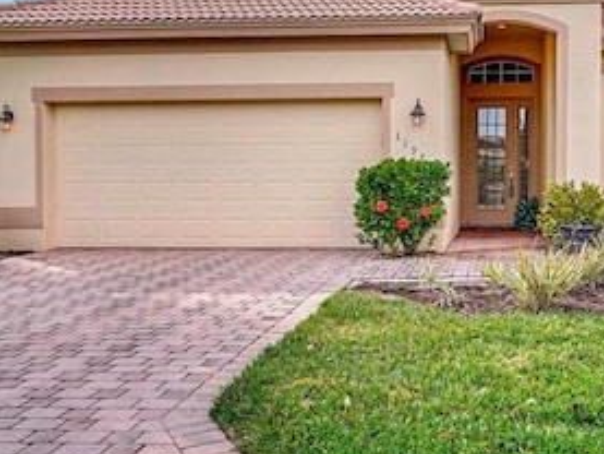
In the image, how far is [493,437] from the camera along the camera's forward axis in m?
3.87

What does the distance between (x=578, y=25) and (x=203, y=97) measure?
6600 millimetres

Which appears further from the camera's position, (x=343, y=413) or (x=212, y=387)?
(x=212, y=387)

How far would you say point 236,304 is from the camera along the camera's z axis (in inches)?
322

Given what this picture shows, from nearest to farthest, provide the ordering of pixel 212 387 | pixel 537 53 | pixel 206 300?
1. pixel 212 387
2. pixel 206 300
3. pixel 537 53

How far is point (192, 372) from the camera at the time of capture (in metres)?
5.76

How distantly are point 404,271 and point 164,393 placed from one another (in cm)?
518

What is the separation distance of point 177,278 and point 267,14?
4.52 m

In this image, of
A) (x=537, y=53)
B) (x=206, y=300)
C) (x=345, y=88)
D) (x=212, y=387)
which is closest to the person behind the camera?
(x=212, y=387)

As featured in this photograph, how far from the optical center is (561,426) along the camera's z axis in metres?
3.96

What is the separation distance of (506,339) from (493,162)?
33.9ft

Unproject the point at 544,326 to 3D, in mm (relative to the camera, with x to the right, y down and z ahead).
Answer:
(2061, 852, 6271)

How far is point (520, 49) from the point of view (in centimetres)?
1510

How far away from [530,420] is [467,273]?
5.38m

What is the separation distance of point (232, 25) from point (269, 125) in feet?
5.41

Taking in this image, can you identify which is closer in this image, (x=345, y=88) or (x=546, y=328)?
(x=546, y=328)

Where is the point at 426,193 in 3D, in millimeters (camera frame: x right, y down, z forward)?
(1889, -513, 11397)

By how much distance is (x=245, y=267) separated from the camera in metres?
10.8

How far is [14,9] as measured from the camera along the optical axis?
13.5 metres

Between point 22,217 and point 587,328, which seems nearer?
point 587,328

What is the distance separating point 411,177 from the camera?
11.4 metres

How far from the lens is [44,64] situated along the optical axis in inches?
521

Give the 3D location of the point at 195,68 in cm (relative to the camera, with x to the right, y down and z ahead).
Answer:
(-164, -253, 1270)
